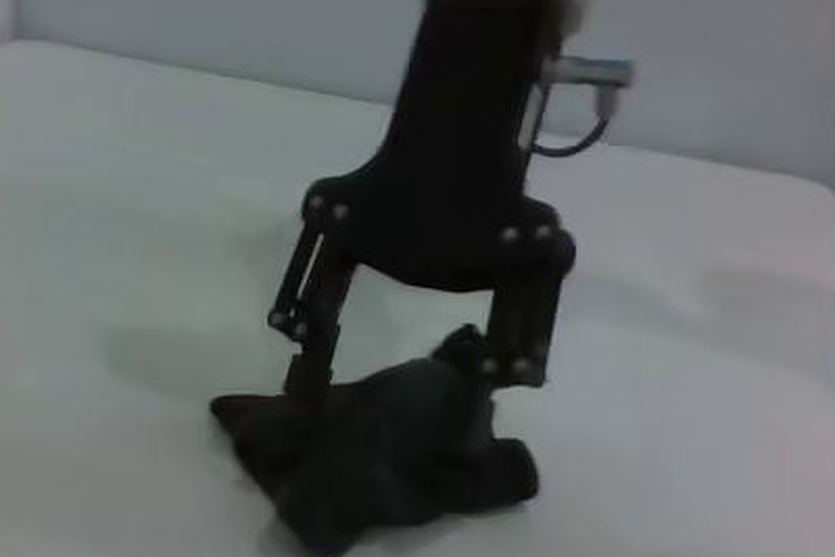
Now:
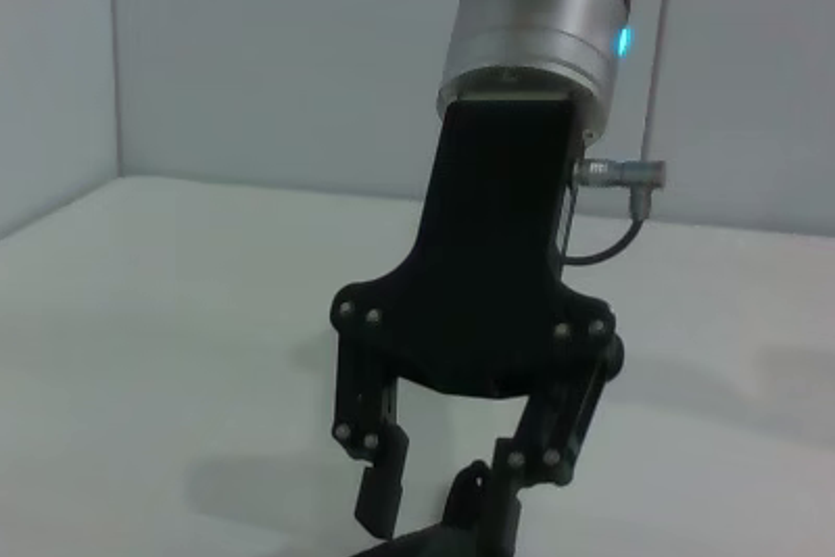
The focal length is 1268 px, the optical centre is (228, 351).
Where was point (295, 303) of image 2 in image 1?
[181, 181]
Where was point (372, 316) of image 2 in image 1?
moved
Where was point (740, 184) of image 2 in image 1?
[629, 103]
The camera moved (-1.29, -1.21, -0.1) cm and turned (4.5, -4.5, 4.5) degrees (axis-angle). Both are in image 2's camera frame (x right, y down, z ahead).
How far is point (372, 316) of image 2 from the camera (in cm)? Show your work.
Same point in image 1: it moved, so can't triangulate
Estimated depth ≈ 39.7 cm
